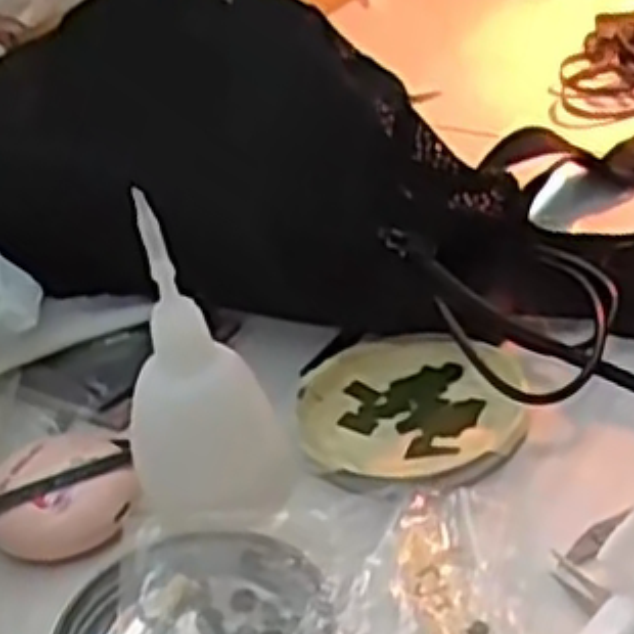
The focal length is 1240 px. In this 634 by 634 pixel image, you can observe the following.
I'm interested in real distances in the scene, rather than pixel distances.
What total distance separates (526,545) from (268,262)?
0.482 feet

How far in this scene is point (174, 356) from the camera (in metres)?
0.370

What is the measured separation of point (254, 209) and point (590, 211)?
0.175 meters

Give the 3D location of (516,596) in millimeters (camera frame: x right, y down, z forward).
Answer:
(58, 81, 352)

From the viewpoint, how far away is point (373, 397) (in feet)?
1.459

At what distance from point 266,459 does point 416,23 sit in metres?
0.418

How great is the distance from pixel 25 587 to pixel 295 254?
0.146 m

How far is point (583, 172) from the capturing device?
55.0cm

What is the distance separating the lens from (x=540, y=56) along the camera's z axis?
0.663 m

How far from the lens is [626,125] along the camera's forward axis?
0.596 m

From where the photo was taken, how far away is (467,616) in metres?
0.349

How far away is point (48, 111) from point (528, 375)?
209 millimetres

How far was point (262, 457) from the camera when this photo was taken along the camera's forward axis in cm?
39.0

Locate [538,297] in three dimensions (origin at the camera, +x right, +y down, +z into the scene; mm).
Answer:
(82, -7, 452)

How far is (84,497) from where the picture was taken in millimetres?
392

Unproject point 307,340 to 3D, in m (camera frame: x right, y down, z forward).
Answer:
(-0.003, 0.010, 0.491)

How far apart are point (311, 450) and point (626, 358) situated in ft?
0.403

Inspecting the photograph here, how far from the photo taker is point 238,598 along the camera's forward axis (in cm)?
37.2
